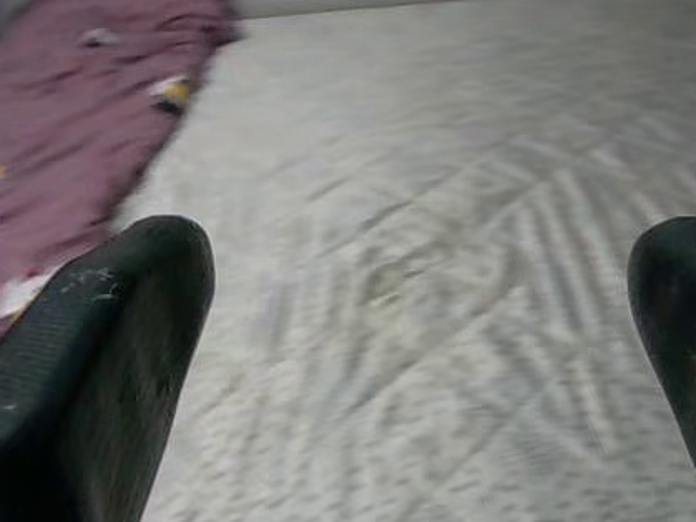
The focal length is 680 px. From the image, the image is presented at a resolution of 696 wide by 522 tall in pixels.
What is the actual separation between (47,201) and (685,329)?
0.87 meters

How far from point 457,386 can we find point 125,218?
483 mm

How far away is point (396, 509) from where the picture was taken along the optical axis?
0.49 m

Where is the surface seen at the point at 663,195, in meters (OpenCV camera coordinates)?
(0.364, -0.075, 0.758)

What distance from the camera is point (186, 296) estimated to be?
0.319 ft

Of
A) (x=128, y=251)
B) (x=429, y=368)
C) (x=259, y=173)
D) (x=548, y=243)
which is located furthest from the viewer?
(x=259, y=173)

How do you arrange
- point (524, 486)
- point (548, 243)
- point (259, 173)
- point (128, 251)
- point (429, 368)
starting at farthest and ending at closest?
point (259, 173)
point (548, 243)
point (429, 368)
point (524, 486)
point (128, 251)

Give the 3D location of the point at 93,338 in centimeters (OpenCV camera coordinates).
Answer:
(-2.5, 0.8, 6.8)

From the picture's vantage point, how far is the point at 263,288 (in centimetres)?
70.8

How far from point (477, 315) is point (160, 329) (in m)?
0.57

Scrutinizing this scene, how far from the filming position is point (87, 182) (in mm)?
879

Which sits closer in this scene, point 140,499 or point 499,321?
point 140,499

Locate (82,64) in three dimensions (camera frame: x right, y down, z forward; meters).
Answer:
(-0.463, -0.343, 1.180)

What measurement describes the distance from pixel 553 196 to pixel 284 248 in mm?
317

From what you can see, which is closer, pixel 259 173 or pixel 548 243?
pixel 548 243

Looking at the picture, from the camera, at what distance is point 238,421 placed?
57.4cm

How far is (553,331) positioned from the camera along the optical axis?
0.61 meters

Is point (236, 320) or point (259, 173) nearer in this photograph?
point (236, 320)

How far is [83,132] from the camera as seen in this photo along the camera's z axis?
998mm

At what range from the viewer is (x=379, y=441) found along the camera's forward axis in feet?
1.77

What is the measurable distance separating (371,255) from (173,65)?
2.087 feet

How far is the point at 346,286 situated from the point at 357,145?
0.981 feet

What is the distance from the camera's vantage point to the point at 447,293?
0.67 meters
